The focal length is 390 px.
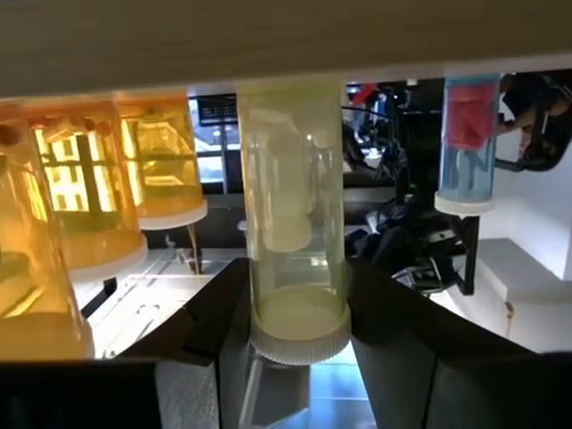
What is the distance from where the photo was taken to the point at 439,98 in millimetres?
579

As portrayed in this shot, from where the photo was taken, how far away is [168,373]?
1.37 inches

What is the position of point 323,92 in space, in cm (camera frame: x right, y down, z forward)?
(0.8, -2.7, 8.8)

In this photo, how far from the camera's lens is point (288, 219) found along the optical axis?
94 mm

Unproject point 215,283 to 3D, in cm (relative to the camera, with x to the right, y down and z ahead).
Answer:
(-1.6, 1.5, 8.6)

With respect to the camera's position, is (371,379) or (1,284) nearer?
(371,379)

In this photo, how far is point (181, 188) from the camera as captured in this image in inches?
8.44

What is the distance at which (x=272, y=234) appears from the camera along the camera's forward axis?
0.314 ft

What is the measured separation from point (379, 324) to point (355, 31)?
58 mm

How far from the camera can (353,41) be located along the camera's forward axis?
7.2 centimetres

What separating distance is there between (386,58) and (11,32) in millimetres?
73

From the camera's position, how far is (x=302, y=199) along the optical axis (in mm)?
93

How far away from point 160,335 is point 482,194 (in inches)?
7.20

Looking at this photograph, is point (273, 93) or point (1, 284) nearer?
point (273, 93)

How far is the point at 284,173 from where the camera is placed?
0.09 m

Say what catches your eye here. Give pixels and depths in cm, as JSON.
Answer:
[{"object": "slim pale-yellow medicine bottle", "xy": [297, 238], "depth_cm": 9.6}]

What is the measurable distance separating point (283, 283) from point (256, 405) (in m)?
2.97

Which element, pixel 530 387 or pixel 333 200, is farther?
pixel 333 200
